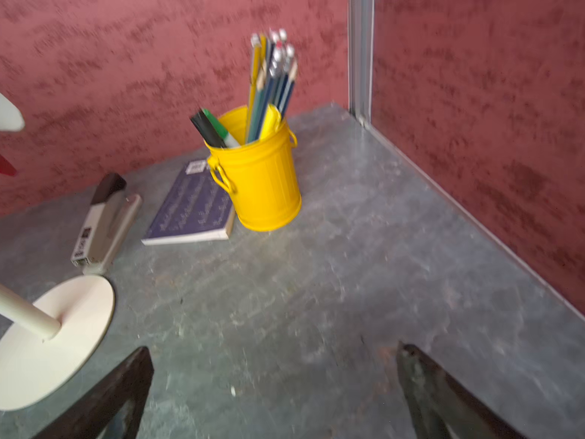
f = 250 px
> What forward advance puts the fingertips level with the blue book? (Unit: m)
0.271 metres.
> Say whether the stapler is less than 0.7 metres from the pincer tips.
Yes.
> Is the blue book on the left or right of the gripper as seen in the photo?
Left.
